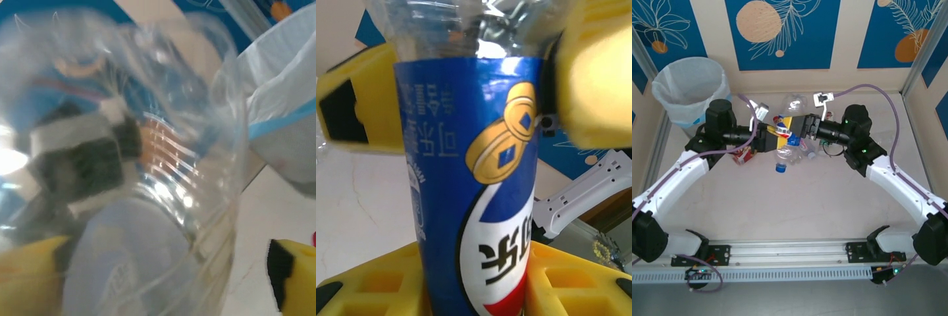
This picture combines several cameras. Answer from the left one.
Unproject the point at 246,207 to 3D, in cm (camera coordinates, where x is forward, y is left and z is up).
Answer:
(65.3, -22.8, -12.6)

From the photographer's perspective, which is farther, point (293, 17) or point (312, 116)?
point (293, 17)

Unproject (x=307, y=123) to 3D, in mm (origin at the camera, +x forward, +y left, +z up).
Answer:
(374, -222, 52)

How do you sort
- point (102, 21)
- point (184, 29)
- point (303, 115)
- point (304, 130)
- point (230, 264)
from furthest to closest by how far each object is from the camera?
point (184, 29), point (102, 21), point (230, 264), point (304, 130), point (303, 115)

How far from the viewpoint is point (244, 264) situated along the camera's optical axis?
53.7 centimetres

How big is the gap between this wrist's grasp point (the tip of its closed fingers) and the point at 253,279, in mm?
485

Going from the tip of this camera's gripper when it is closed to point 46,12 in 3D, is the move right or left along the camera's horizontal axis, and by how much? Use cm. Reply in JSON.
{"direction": "left", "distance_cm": 24.5}

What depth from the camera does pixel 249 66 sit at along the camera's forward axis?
1.847 feet

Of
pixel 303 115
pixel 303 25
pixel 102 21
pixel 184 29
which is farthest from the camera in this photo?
pixel 184 29

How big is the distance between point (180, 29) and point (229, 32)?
0.14 meters

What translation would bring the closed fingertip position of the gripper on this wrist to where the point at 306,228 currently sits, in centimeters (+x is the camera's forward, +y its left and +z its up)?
(38.5, -27.8, -10.0)

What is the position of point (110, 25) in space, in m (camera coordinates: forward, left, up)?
(0.613, 0.112, 0.312)

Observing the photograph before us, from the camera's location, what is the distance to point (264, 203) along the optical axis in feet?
2.01

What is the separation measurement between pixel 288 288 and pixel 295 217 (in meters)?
0.50

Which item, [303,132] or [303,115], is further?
[303,132]

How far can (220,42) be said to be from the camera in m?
0.69

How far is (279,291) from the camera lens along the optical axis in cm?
9.0

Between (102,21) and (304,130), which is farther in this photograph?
(102,21)

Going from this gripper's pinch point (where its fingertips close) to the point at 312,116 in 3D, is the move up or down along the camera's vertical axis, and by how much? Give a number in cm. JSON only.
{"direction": "up", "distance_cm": 9.4}

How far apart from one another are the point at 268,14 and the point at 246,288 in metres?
0.66

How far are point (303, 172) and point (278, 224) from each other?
0.14 m

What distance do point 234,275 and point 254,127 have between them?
0.34 m

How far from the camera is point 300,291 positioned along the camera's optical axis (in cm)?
7.6

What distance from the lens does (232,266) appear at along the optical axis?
55.9cm

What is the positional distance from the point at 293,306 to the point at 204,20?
73.4 cm

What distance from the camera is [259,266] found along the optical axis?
0.50 m

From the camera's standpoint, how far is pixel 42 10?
0.56m
